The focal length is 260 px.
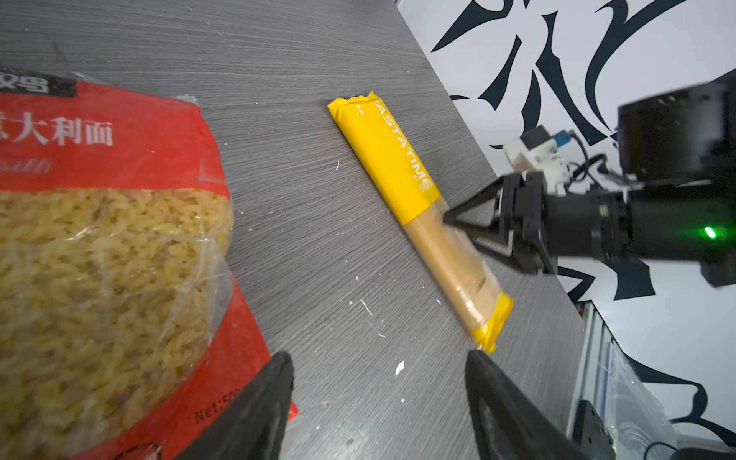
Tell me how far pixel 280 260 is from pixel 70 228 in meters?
0.109

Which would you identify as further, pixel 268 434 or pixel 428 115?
pixel 428 115

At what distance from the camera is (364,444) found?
7.34 inches

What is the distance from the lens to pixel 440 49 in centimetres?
56.6

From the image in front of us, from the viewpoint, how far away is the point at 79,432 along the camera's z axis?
10.1 centimetres

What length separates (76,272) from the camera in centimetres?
11.2

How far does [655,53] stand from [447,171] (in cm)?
33.1

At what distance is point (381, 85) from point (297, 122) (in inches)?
6.85

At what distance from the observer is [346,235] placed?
24.4cm

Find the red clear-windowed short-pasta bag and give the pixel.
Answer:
[119,239]

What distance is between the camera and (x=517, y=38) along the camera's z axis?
0.471 meters

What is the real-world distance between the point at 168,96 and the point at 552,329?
1.771 feet

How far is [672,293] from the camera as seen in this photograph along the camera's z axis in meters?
0.434

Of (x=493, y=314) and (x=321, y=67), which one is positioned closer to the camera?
(x=493, y=314)

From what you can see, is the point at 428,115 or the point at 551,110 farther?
the point at 551,110

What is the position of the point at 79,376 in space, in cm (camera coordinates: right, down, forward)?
(-12.1, 5.9, 10.5)

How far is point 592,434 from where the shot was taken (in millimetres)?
332

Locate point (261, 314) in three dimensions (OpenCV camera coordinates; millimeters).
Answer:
(-79, 61, 179)
